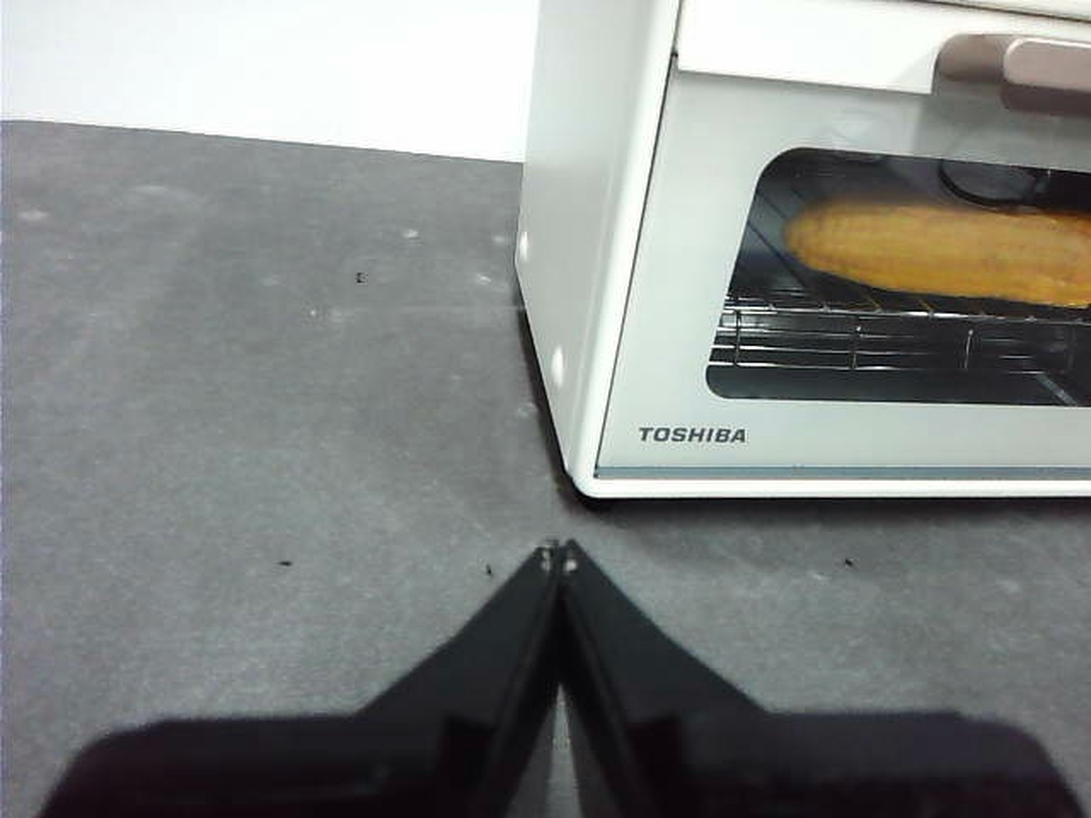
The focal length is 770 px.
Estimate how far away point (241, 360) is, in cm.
37.9
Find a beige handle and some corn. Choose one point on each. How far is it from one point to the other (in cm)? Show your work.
Beige handle: pixel (1040, 72), depth ≈ 19.0 cm
Corn: pixel (911, 247), depth ≈ 25.4 cm
Gap across the image ≈ 3.0 cm
Depth gap = 25.4 - 19.0 = 6.4 cm
Distance = √(gap across the image² + depth gap²) = √(3.0² + 6.4²) = 7.1 cm
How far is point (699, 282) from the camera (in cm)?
24.5
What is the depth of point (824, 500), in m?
0.343
